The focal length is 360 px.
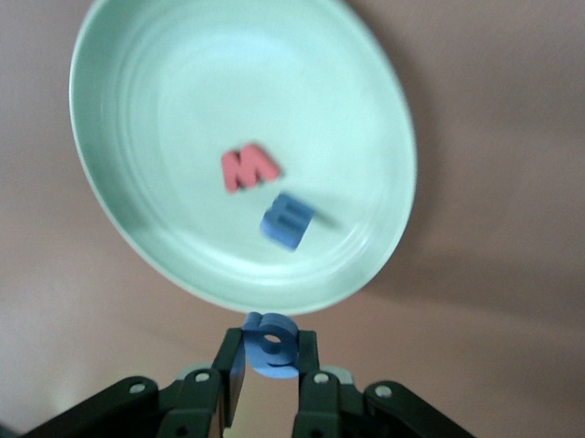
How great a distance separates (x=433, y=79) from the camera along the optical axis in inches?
6.56

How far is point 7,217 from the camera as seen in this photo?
0.334 meters

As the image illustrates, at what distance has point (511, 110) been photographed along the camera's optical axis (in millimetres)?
162

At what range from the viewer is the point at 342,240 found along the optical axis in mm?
218

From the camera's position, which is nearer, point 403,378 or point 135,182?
point 135,182

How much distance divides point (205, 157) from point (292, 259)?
0.278ft

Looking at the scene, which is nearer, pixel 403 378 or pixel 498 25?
pixel 498 25

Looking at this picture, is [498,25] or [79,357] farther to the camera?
[79,357]

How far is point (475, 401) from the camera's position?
256 millimetres

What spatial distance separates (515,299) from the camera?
20.7 cm

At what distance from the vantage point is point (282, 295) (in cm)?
23.9

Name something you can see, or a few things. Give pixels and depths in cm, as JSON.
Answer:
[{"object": "green plate", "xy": [116, 219], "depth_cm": 24.2}]

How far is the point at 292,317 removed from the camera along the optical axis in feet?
0.903

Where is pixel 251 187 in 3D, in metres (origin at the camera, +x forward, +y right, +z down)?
(0.211, -0.024, -0.018)

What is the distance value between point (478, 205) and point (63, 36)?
0.857 ft

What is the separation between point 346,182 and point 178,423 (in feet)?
0.475

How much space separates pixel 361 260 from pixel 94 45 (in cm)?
18.3

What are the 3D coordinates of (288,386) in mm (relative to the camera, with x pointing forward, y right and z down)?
(320, -4, 149)
